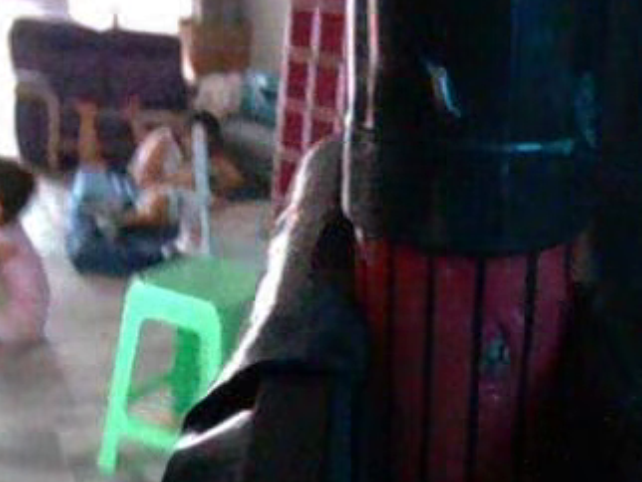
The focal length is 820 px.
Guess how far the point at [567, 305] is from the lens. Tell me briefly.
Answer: About 71 mm.
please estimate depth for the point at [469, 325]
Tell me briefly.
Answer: It's 67 mm away.
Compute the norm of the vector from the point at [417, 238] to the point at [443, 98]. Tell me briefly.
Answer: Close to 12 mm.
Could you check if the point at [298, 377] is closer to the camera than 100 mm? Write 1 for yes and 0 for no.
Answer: 1
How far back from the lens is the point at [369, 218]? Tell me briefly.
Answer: I'd estimate 68 mm.
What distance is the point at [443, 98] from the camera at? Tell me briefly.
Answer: 62 mm from the camera.
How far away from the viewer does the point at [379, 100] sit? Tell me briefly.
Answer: Estimated at 64 mm.
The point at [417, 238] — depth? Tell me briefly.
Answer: I'd say 66 mm.
